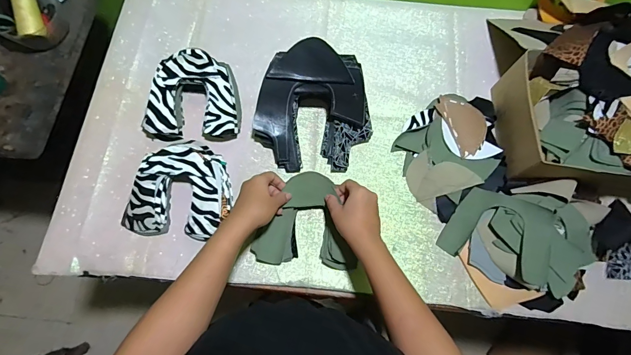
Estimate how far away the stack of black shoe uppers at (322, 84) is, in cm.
57.5
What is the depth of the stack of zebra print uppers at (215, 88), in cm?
60.9
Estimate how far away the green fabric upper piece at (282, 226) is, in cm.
55.5
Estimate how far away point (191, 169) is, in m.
0.545
